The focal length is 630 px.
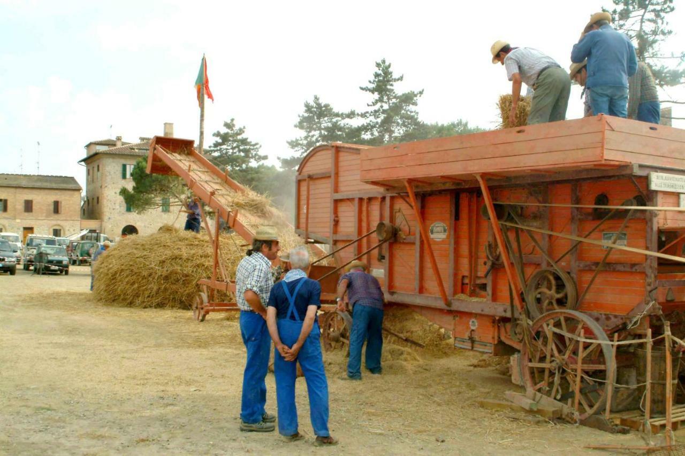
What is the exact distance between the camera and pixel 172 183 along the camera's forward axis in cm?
3712

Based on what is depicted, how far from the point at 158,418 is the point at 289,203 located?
32.7 meters

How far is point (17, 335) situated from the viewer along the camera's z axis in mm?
10688

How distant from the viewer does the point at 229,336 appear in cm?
1132

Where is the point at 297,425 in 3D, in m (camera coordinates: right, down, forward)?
(-0.39, 1.74, 5.56)

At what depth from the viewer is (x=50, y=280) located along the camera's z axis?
24.9 meters

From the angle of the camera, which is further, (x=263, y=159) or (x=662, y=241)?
(x=263, y=159)

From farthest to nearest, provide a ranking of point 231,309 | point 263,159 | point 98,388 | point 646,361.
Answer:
1. point 263,159
2. point 231,309
3. point 98,388
4. point 646,361

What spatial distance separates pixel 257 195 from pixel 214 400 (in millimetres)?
6201

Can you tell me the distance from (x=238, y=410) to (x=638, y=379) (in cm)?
387

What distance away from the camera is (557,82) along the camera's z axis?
6.71 metres

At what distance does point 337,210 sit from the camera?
9906mm

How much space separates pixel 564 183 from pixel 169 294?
11.5m

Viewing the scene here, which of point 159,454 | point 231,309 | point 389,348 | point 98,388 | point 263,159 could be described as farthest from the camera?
point 263,159

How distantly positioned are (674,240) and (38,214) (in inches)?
2365

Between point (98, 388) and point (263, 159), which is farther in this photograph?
point (263, 159)

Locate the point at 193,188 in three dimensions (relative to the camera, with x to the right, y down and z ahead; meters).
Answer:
(-2.83, -0.75, 12.05)

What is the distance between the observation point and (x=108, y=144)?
64375mm

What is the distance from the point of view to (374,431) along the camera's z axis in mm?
5668

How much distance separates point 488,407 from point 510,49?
13.0 ft

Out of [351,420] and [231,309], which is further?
[231,309]

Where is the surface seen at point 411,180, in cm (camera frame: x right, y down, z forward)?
(80, -55, 738)

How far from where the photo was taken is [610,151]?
5.25m
